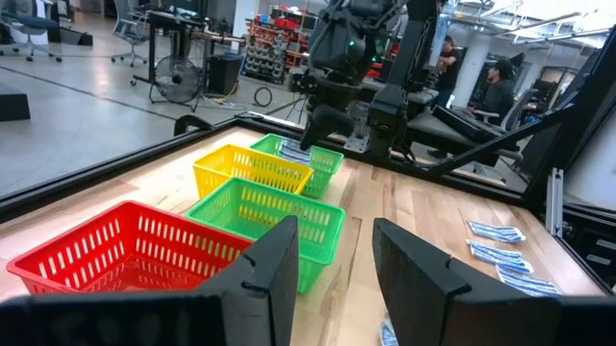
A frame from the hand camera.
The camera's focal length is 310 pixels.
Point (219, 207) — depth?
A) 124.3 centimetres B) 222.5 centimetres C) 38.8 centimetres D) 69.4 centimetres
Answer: C) 38.8 centimetres
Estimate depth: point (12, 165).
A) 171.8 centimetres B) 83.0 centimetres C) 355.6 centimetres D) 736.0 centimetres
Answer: A) 171.8 centimetres
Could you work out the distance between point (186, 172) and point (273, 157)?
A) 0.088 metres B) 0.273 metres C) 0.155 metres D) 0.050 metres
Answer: C) 0.155 metres
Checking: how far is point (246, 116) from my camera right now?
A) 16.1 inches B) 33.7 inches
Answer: B) 33.7 inches
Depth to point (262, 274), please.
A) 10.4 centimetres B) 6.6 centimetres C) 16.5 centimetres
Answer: B) 6.6 centimetres
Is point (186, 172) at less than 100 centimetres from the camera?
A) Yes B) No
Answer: A) Yes
